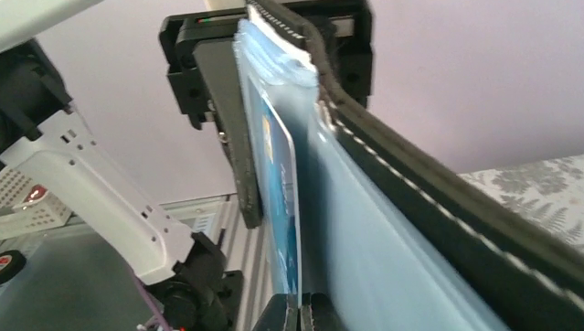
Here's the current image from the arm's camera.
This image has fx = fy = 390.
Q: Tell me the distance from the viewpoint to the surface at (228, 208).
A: 75.4 cm.
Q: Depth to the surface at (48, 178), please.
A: 36.2 cm.
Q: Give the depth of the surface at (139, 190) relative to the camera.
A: 41.8 cm.
